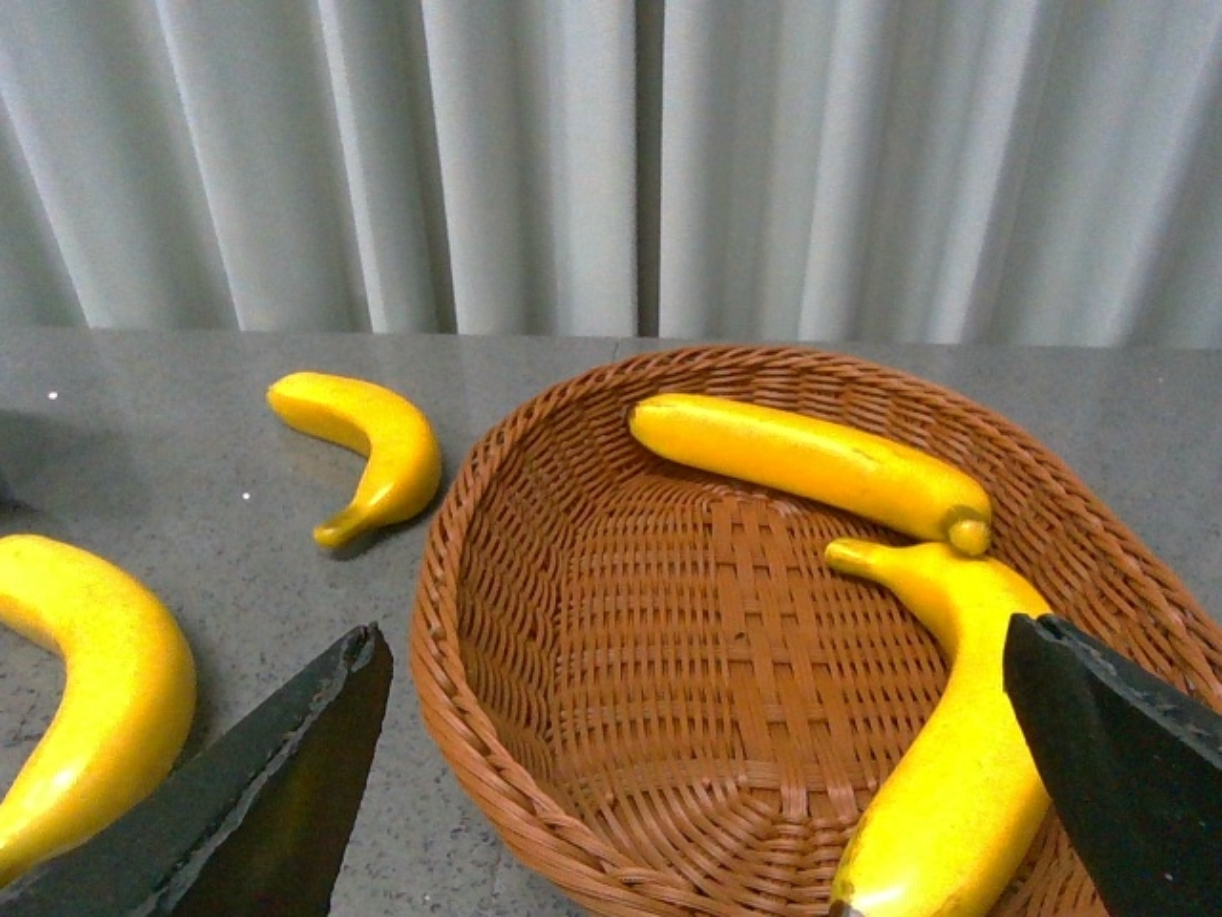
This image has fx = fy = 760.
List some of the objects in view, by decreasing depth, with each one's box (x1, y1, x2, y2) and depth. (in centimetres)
yellow banana: [267, 373, 441, 548], 39.2 cm
yellow banana: [630, 394, 991, 556], 33.8 cm
brown wicker basket: [411, 346, 1222, 915], 29.1 cm
yellow banana: [0, 535, 197, 886], 24.5 cm
yellow banana: [825, 539, 1050, 917], 19.8 cm

